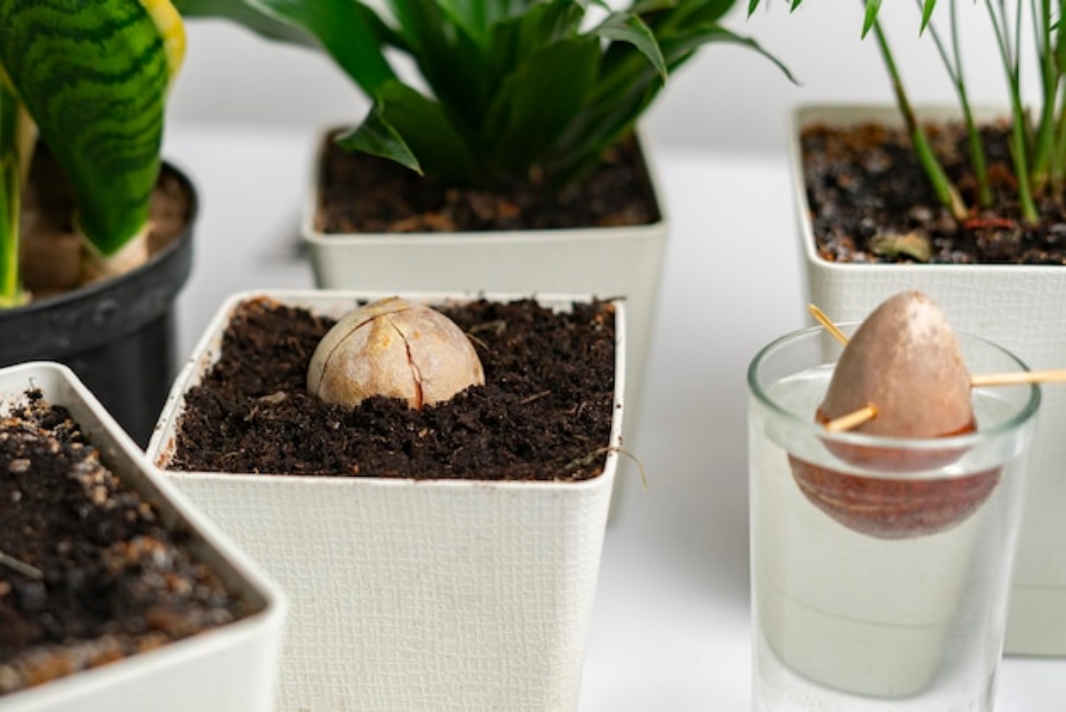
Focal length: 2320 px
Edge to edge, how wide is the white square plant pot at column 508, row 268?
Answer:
Close to 9.6 cm.
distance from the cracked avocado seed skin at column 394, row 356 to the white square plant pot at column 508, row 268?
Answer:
About 8.8 cm.
